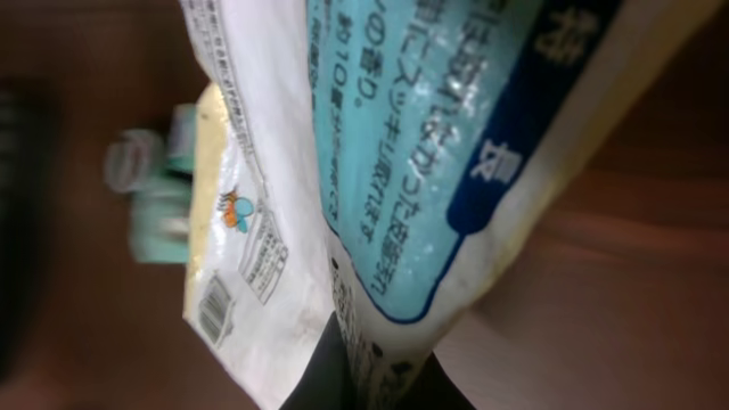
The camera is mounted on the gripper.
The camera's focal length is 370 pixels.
The point at (x=493, y=349) is at a depth of 0.219 metres.
When the point at (x=130, y=310) and the point at (x=39, y=305) are compared by camera distance, the farther is the point at (x=39, y=305).
Of the point at (x=55, y=106) and the point at (x=329, y=359), nearest the camera position is the point at (x=329, y=359).
Looking through the camera, the point at (x=125, y=26) is about 0.374 metres away.
The distance from the camera to the point at (x=63, y=296) is 0.380 metres.
distance from the point at (x=125, y=26) to the point at (x=493, y=349) is roughly 0.444 metres
